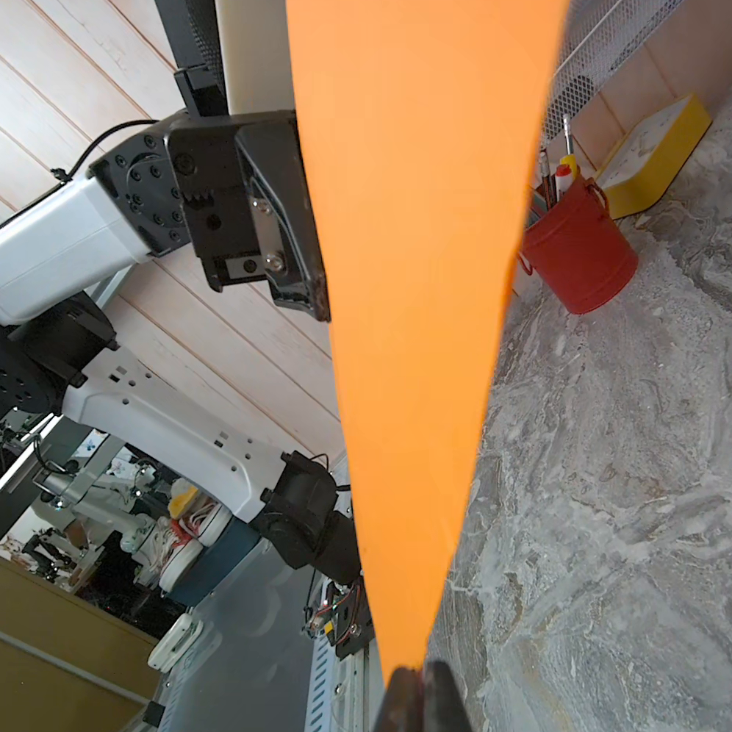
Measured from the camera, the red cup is 20.3 inches away.
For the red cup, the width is 4.5 inches.
